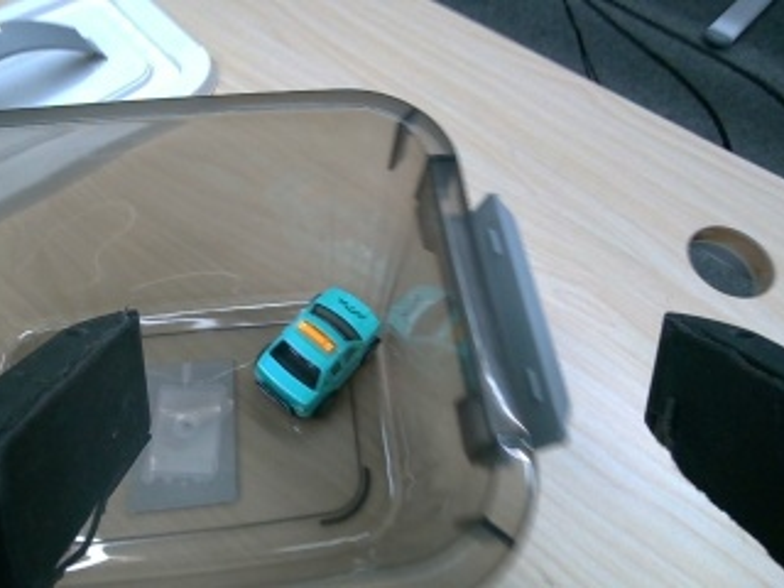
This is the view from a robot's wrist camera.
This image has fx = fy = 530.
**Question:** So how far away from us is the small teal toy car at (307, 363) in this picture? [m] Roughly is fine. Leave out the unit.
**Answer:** 0.24

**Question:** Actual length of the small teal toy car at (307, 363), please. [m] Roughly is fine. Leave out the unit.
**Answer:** 0.06

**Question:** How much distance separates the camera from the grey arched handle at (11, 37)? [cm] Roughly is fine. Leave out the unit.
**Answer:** 33

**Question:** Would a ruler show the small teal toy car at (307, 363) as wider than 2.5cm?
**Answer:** Yep

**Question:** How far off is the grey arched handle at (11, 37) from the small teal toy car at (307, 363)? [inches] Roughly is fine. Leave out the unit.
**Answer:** 11

